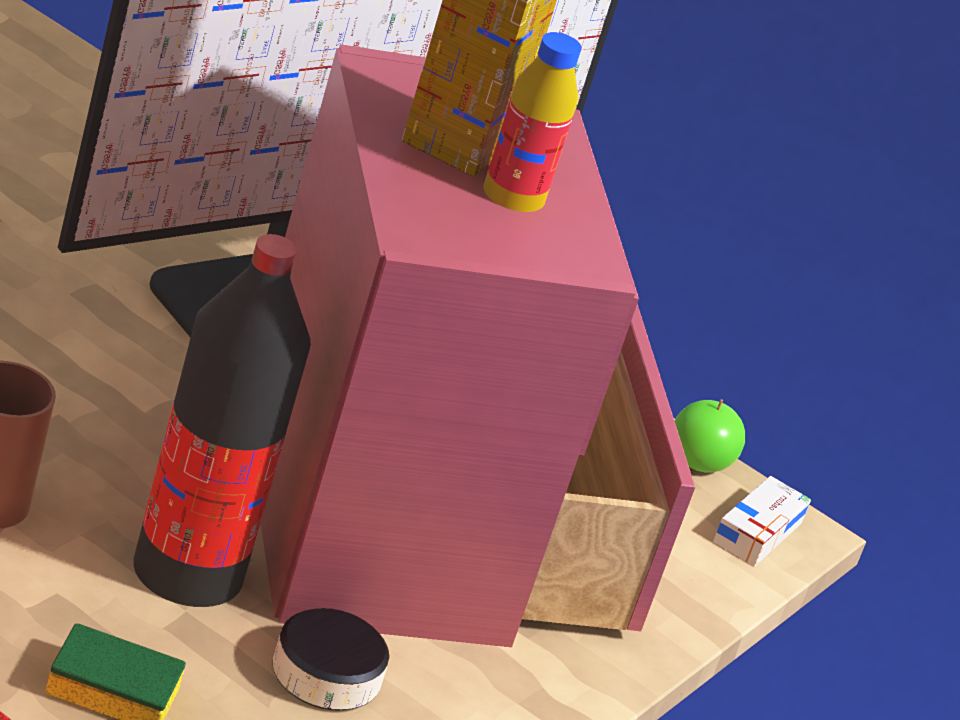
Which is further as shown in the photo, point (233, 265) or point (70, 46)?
point (70, 46)

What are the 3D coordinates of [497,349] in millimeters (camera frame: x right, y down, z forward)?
(13, -8, 2416)

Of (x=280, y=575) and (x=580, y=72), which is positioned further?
(x=580, y=72)

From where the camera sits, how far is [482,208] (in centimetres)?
244.7

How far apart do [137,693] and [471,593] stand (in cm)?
29.8

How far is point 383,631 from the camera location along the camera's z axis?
8.414 feet

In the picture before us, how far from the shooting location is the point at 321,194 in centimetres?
257.3

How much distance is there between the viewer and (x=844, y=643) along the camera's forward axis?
407.0 centimetres

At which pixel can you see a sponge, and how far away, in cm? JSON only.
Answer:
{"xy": [114, 676], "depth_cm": 240.2}

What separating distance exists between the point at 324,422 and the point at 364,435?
37 mm

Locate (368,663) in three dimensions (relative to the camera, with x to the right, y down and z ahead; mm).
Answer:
(-84, 229, 2477)

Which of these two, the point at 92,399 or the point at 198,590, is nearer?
the point at 198,590

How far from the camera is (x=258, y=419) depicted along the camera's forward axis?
2.436m

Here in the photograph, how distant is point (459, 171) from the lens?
2482 millimetres

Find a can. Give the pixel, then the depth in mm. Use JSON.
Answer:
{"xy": [330, 659], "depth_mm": 2469}

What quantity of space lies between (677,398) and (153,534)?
6.474 ft

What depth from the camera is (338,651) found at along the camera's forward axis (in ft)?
8.135

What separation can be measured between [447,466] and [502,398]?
73 millimetres

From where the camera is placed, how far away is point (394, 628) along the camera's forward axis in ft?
8.414
